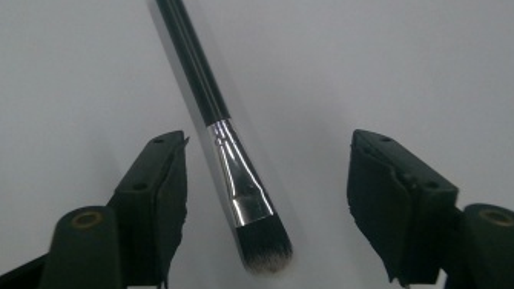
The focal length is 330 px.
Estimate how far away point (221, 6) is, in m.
0.168
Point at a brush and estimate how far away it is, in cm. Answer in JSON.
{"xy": [263, 239], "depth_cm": 14.1}
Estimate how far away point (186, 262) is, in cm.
14.0
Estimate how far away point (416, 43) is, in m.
0.188
